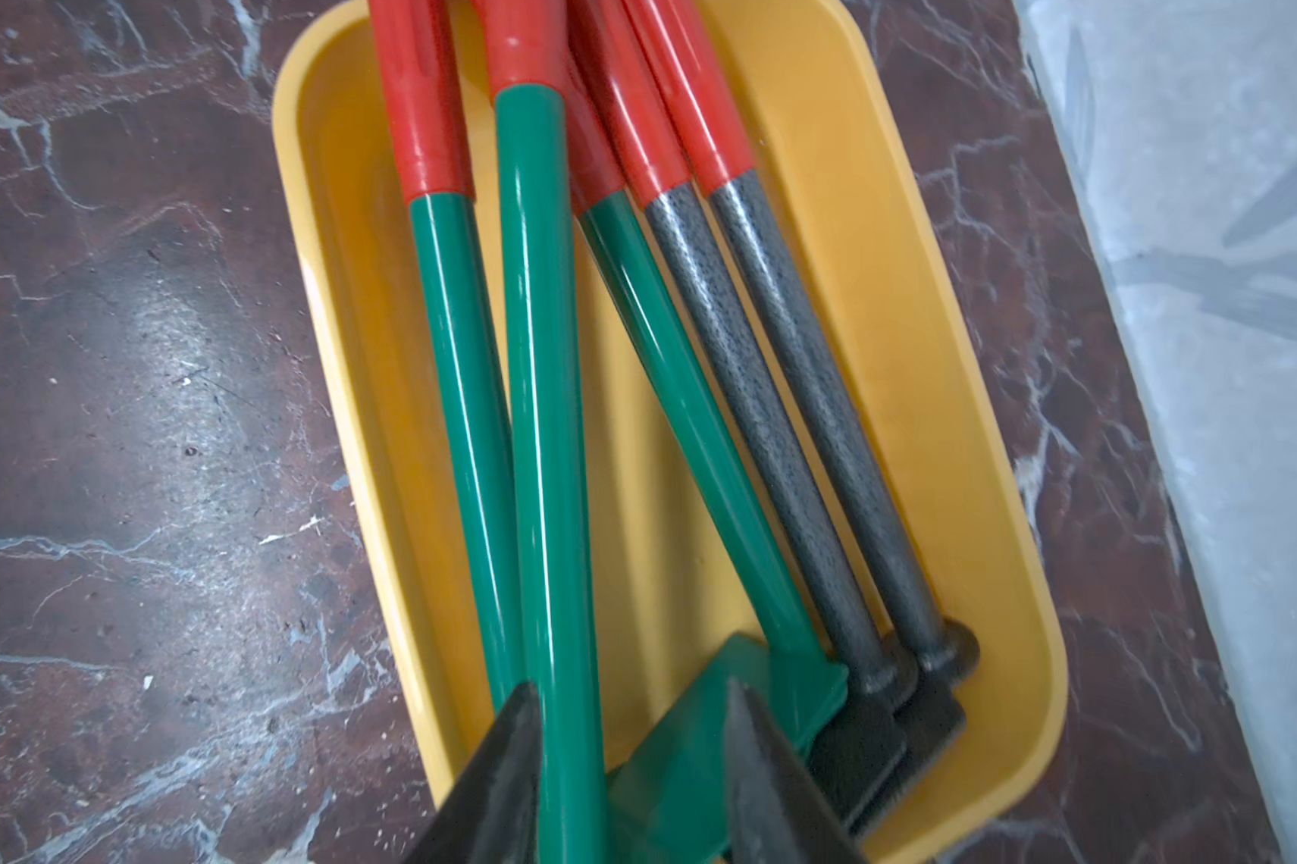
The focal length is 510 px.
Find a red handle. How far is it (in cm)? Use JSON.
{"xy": [411, 38], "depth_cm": 17.1}
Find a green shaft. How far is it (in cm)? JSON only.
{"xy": [613, 230], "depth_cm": 19.5}
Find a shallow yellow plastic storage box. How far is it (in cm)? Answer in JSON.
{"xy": [810, 98], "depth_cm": 25.9}
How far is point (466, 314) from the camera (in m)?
0.172
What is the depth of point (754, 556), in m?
0.222
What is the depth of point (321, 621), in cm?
22.8
